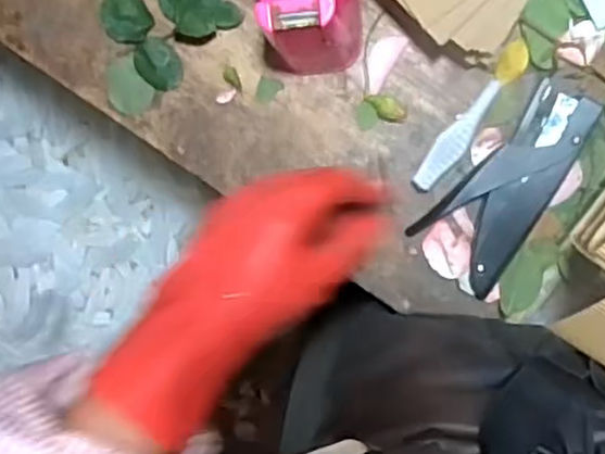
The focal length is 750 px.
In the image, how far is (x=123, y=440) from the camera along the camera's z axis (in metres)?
0.36

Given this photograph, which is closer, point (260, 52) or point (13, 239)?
point (260, 52)

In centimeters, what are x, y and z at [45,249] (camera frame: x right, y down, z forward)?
(-36.3, 3.1, 107.5)

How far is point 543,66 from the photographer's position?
0.52 m

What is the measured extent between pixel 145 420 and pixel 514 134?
0.31 m

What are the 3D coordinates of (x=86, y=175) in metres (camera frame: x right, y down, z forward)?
(-0.307, -0.073, 1.080)

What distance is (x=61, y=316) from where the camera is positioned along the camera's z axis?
3.508 feet

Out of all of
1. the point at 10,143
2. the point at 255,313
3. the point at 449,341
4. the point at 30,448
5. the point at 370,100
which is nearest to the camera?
the point at 30,448

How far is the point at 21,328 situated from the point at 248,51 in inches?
27.00

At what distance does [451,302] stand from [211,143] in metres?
0.21

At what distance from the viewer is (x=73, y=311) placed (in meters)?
1.07

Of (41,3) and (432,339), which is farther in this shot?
(41,3)

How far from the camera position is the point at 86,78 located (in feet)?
1.87

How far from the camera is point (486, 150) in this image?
0.53 metres

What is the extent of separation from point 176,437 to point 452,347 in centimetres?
18.9

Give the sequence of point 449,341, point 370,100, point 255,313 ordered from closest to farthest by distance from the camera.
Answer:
point 255,313
point 449,341
point 370,100

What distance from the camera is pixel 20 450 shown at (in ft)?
1.15

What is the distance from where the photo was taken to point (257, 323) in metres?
0.39

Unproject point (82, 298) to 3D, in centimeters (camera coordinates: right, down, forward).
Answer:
(-31.1, 10.1, 107.4)

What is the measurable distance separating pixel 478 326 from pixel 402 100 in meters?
0.17

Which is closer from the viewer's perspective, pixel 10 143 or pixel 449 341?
pixel 449 341

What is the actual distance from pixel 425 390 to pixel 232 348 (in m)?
0.12

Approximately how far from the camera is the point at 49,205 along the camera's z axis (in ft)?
3.52
